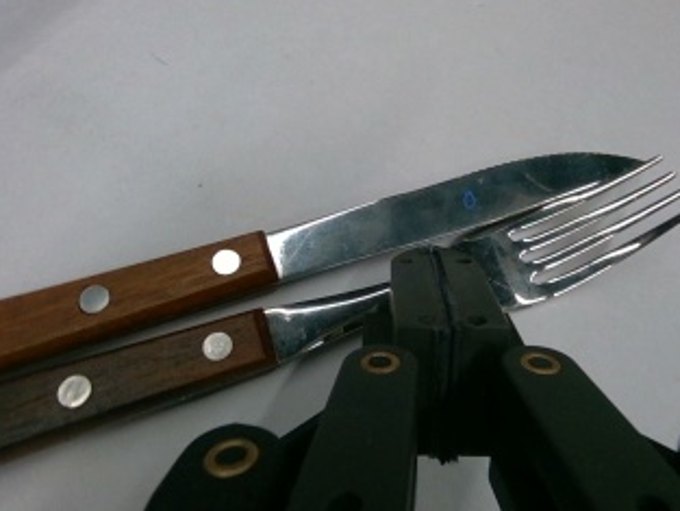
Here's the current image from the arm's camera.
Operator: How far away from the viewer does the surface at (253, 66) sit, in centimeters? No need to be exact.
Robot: 14
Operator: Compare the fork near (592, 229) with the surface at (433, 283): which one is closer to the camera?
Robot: surface at (433, 283)
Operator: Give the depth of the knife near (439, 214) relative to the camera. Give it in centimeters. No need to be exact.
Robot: 11
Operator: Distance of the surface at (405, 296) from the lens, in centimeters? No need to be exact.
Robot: 8
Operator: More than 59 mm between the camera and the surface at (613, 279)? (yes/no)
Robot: yes
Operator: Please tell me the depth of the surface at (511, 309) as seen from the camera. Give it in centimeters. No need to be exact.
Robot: 10
